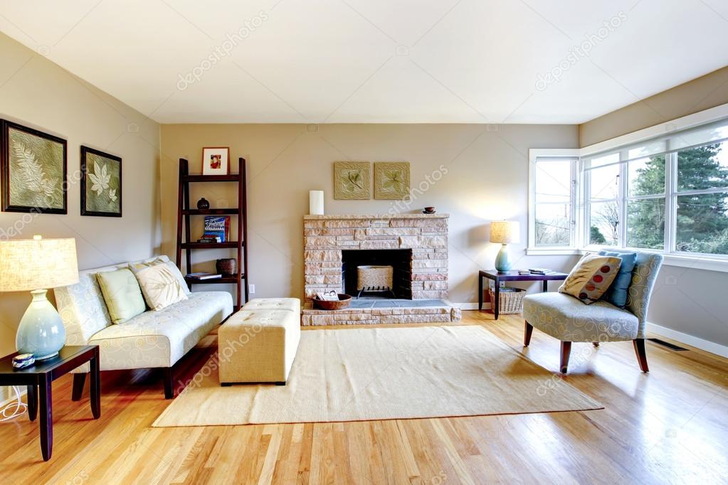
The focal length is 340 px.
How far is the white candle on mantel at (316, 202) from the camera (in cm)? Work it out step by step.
Edges: (316, 190), (316, 215)
True size ≈ 32.4 cm
Size in the image = 215 − 190 = 25 px
Distance from the camera = focal length × true size ÷ size in the image = 340 × 32.4 ÷ 25 = 440.6 cm
